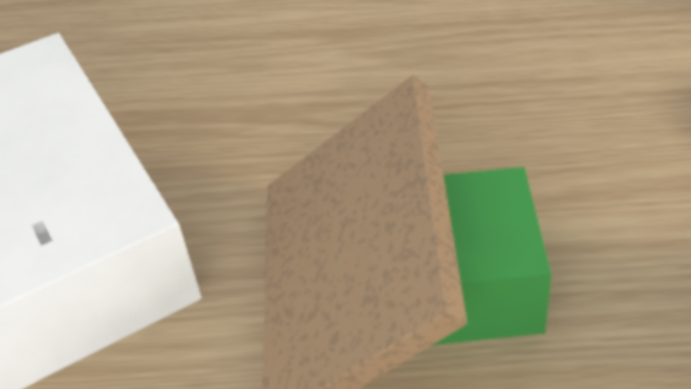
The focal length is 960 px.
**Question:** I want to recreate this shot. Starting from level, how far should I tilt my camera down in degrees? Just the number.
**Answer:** 47

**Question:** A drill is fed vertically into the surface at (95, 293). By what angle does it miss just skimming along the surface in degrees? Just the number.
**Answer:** 0

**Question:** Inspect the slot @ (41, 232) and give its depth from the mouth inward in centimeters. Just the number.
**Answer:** 0.7

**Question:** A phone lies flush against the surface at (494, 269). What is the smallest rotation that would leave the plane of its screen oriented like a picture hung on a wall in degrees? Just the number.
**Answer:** 89

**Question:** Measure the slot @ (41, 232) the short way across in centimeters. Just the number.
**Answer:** 0.5

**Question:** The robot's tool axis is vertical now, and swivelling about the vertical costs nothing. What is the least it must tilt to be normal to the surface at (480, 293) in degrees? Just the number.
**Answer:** 90

